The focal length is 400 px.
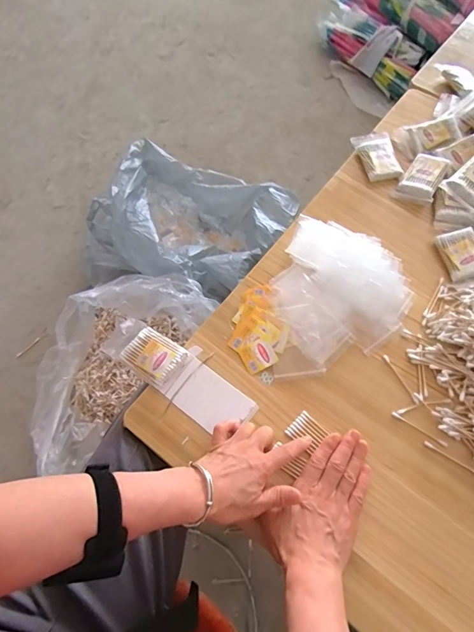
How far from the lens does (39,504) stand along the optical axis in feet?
0.990

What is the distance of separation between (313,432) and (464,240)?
0.350m

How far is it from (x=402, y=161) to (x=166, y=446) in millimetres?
574

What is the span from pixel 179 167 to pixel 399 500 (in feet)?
3.552

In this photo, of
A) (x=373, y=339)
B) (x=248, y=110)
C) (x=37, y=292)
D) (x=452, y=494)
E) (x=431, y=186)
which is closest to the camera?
(x=452, y=494)

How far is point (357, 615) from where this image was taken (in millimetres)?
401

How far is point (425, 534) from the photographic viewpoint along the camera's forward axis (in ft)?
1.402

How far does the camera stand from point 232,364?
513 mm

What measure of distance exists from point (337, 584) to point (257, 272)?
0.375 metres

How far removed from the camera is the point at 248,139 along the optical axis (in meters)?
1.382

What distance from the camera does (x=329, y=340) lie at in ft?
1.686

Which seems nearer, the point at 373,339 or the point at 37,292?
the point at 373,339

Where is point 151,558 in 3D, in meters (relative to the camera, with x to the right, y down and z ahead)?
(-0.094, 0.266, 0.434)

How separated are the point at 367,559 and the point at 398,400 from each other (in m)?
0.179

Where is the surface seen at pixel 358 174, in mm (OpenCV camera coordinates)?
(195, -228, 637)

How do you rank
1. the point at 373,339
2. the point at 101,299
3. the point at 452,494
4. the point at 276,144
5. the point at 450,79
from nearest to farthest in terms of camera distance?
the point at 452,494
the point at 373,339
the point at 450,79
the point at 101,299
the point at 276,144

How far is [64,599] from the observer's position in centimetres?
40.6

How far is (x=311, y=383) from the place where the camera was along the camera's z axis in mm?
496

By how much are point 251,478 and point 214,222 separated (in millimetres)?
943

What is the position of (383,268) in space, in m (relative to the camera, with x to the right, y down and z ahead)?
(0.198, -0.064, 0.534)

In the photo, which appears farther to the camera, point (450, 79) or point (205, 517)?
point (450, 79)

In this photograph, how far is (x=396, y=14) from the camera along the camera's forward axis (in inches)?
55.07

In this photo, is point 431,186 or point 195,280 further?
point 195,280
